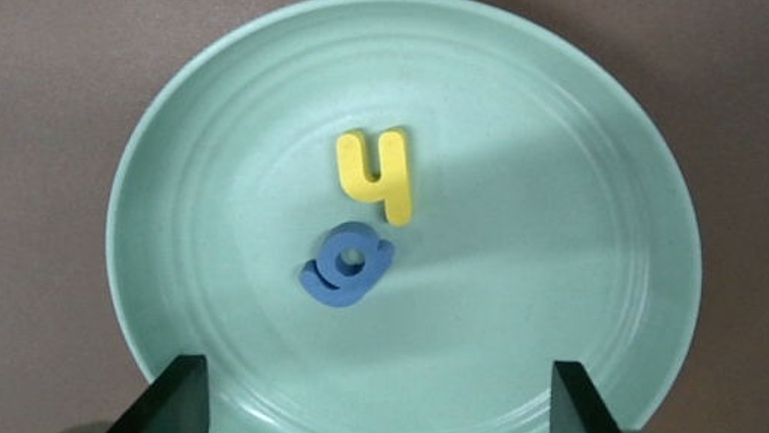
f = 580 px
You're looking through the wrist camera. How would you move to aim straight at the green plate located at (394, 406)? Roughly is fine. Spell it out.
one millimetre to the right, forty-one millimetres down

camera to the green plate located at (394, 406) distance pls
Roughly is fine. Spell it out.
two hundred thirty-seven millimetres

